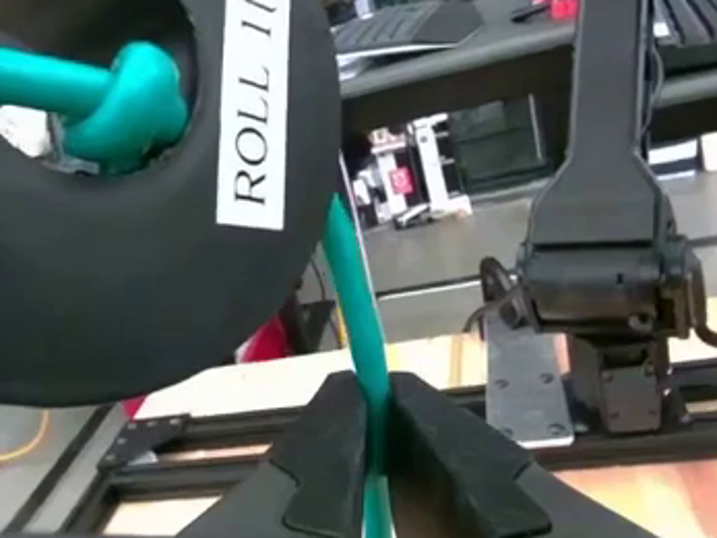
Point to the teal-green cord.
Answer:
(366,334)

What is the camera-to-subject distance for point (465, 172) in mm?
3255

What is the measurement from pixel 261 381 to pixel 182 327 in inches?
21.36

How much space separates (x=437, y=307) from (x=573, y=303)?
1.981m

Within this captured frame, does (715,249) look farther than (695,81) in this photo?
Yes

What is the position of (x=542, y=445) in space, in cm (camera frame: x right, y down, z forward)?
(11.0, 10.7, 41.3)

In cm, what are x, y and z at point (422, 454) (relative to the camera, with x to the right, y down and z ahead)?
(0.7, 2.2, 7.8)

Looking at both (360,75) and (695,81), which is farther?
(360,75)

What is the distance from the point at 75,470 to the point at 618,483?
6.309 ft

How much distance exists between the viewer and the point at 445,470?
71mm

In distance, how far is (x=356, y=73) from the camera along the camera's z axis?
30.98 inches

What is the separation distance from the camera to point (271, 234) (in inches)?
3.01

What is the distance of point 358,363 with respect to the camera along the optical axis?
0.097m

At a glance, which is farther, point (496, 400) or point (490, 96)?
point (490, 96)

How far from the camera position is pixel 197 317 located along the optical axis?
0.069m

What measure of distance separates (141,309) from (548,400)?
41.5cm

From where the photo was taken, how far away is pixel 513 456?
75 mm

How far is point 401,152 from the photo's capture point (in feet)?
10.216
